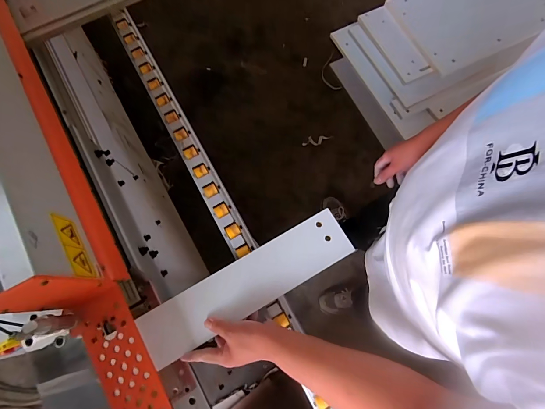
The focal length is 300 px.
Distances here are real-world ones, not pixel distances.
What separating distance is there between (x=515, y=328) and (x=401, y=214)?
0.19 metres

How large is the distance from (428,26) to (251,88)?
0.91 meters

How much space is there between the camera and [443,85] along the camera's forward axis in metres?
1.04

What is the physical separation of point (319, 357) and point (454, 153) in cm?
33.2

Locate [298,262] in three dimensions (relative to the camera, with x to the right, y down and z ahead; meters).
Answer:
(0.050, 0.110, 0.578)

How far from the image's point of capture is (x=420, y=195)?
0.34 meters

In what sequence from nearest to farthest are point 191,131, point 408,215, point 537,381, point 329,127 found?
point 537,381 → point 408,215 → point 191,131 → point 329,127

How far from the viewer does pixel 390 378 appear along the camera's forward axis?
39.0 centimetres

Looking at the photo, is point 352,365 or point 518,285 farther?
point 352,365

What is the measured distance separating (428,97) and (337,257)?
0.80 metres

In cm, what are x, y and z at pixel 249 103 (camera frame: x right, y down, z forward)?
(-12.4, -56.1, 169.9)

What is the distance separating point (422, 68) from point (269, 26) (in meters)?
1.34

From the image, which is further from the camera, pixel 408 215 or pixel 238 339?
pixel 238 339

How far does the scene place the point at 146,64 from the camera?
73.5 cm

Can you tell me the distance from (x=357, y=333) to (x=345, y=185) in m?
0.70

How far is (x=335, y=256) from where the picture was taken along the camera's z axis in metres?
0.58

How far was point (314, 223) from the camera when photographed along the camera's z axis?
1.956 ft

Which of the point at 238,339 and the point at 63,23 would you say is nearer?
the point at 238,339

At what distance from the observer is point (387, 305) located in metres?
0.52

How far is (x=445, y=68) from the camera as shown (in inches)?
39.61

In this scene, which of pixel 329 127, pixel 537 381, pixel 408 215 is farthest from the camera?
pixel 329 127

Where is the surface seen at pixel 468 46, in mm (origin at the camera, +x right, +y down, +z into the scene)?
(670, -539, 1033)

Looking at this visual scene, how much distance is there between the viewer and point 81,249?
0.47 metres
